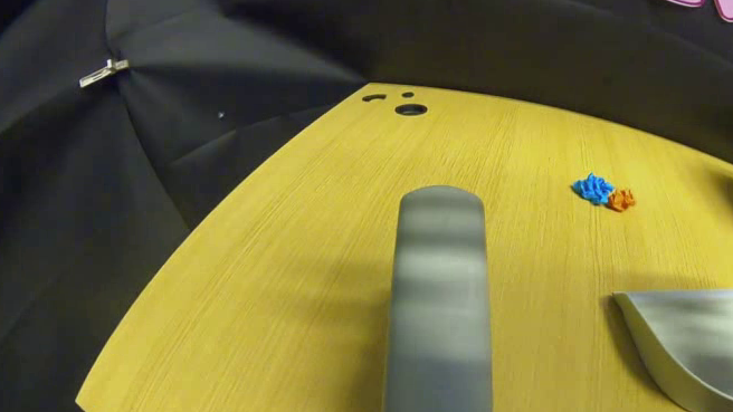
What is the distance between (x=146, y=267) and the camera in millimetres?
830

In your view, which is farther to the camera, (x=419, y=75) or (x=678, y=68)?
(x=419, y=75)

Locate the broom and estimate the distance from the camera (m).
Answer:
(438, 318), 0.114 m

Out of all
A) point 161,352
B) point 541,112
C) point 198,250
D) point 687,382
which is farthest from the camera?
point 541,112

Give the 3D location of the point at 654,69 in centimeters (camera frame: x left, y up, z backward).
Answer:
(-44.5, 29.9, -41.5)

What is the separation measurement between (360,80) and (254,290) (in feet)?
1.791

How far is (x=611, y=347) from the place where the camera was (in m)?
0.210

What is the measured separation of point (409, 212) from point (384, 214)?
22.0 centimetres

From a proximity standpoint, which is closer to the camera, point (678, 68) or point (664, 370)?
point (664, 370)

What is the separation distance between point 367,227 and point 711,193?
1.689 feet

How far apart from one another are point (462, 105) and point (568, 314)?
1.516 feet

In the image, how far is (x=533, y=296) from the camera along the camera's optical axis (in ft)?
0.864

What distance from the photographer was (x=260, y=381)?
9.02 inches

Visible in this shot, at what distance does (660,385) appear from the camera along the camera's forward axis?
0.166 metres

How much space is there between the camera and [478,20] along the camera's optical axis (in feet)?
1.640

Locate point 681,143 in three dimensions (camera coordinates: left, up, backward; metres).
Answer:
(-0.571, 0.180, -0.478)

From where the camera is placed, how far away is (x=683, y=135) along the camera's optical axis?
1.519 ft

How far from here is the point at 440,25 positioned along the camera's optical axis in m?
0.535
